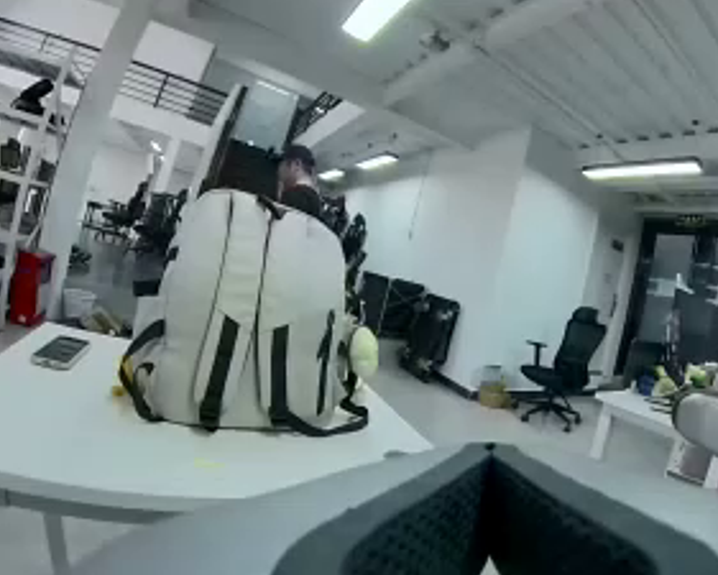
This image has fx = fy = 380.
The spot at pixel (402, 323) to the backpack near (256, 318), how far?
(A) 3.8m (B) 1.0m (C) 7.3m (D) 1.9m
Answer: A
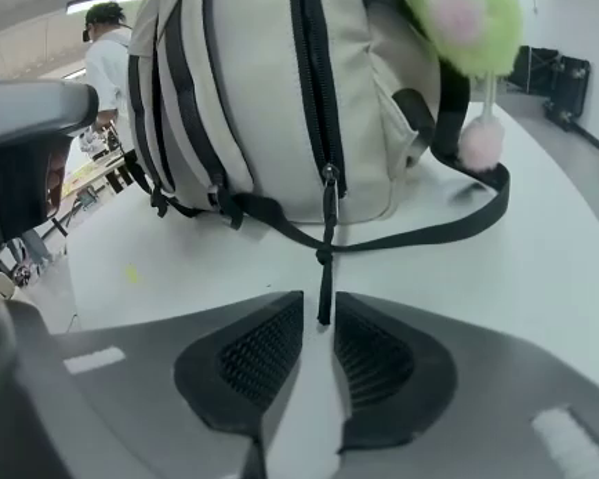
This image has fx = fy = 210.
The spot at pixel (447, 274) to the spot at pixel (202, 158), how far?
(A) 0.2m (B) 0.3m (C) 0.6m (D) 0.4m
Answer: A
